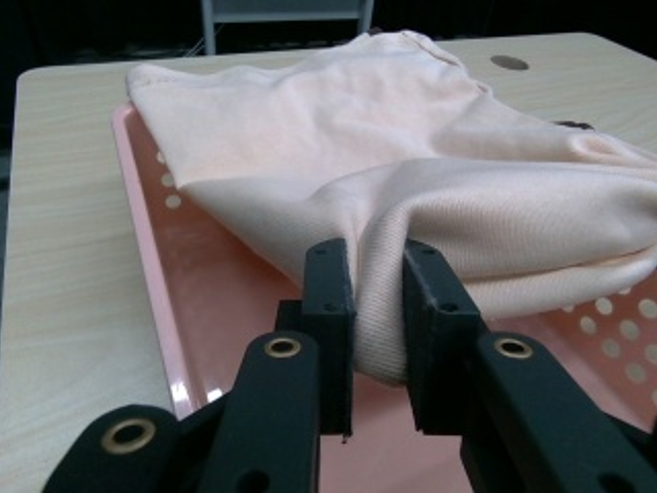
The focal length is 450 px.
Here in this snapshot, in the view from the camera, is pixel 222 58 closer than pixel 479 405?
No

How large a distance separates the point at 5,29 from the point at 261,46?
139.5 cm

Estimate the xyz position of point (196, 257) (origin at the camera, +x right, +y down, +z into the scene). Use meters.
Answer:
(-0.079, 0.007, 0.268)

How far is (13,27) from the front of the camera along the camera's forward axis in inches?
48.45

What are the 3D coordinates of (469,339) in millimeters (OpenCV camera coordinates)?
(23, 15, 73)

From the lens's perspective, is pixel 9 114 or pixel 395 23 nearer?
pixel 9 114

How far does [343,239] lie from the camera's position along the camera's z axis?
0.348 feet

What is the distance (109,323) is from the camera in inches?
9.19

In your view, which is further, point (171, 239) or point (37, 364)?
point (171, 239)

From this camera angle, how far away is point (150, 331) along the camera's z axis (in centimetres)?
23.3

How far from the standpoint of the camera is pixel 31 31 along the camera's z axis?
1.266 meters

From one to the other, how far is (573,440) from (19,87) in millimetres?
504

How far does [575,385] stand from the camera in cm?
6.0

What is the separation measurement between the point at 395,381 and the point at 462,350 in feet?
0.064

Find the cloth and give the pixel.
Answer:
(389, 155)

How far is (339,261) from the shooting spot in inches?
3.69

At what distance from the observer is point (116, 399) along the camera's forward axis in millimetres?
205

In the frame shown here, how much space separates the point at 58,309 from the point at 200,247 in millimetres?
82
